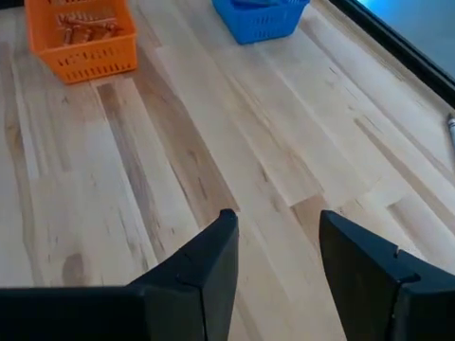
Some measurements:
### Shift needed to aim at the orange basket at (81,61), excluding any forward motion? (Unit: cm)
21.4 cm to the left, 5.1 cm up

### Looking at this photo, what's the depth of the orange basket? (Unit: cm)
roughly 35.5 cm

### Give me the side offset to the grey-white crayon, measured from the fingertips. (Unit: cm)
23.4 cm to the right

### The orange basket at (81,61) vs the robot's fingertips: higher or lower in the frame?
higher

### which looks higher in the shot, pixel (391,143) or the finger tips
pixel (391,143)

